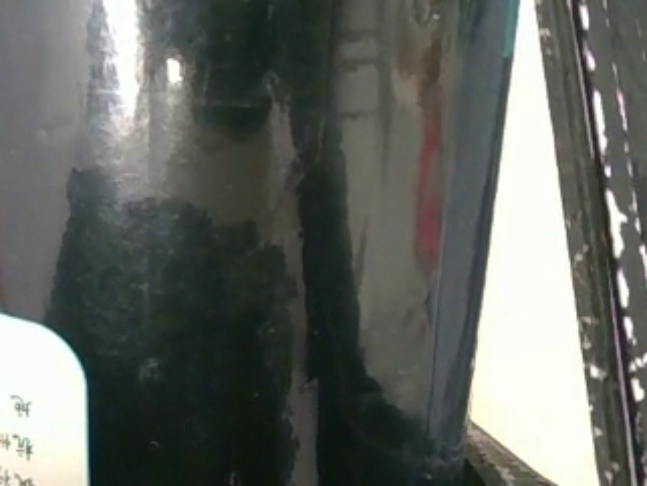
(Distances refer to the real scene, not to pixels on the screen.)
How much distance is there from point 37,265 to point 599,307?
0.262 metres

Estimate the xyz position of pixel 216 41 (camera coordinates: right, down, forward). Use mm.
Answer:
(-9, -16, 71)

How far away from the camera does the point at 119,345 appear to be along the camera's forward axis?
0.248 ft

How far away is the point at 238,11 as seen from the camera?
7.0 cm

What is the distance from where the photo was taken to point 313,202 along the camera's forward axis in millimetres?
75

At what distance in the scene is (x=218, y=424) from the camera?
7.8 cm

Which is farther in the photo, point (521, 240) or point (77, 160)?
point (521, 240)

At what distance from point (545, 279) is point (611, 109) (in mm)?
71

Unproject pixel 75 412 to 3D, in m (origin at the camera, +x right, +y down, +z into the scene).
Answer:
(-0.023, 0.016, 0.078)

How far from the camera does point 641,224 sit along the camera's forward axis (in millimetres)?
314

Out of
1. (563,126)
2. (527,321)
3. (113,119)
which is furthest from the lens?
(563,126)

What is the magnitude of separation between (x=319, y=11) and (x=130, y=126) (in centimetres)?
1.8

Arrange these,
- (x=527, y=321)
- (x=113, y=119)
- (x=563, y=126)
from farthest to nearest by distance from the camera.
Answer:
(x=563, y=126)
(x=527, y=321)
(x=113, y=119)

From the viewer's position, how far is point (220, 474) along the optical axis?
0.079m

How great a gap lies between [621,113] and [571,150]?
23 millimetres

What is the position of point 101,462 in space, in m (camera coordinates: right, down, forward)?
(-0.021, 0.020, 0.078)

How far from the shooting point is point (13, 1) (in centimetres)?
7.2

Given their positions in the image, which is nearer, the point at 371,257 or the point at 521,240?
the point at 371,257

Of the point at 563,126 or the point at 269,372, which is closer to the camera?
the point at 269,372

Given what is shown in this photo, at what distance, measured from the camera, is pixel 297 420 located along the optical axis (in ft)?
0.260

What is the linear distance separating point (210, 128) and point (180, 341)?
0.019 meters

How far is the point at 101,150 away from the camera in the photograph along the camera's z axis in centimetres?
7.2
